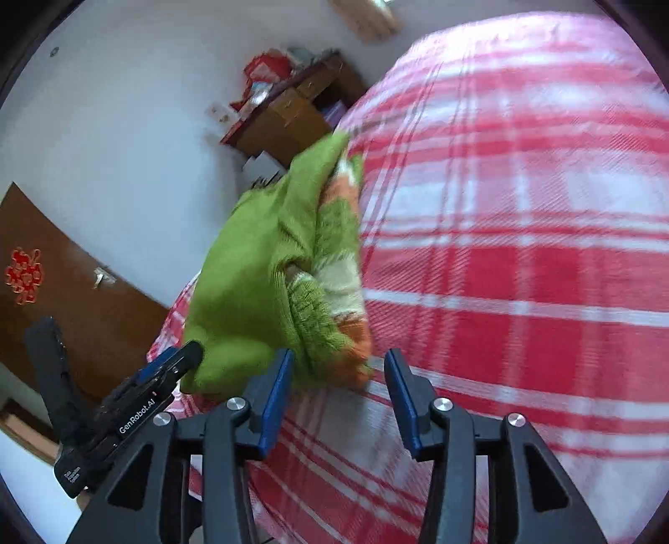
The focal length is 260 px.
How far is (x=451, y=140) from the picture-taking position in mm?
158

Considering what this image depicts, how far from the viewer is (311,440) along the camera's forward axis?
0.123 meters

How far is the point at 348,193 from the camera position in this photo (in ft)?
0.570

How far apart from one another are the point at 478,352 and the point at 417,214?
0.089 meters

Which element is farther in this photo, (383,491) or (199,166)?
(199,166)

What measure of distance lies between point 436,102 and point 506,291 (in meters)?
0.230

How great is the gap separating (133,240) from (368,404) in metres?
1.690

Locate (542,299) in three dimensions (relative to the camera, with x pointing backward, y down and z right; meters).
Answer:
(-0.077, 0.005, 0.080)

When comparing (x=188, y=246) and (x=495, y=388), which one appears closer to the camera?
(x=495, y=388)

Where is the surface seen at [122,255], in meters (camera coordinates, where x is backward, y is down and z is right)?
(-1.139, -0.189, -1.300)

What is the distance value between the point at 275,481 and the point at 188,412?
0.336ft

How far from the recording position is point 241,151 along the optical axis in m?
1.614

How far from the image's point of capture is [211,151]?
144.9 centimetres

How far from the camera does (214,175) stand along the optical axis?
4.905 ft

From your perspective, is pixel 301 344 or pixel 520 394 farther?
pixel 301 344

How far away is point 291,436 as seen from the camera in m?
0.135

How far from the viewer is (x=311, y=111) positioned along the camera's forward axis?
131.2cm

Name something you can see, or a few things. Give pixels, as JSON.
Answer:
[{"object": "brown door", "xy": [51, 272]}]
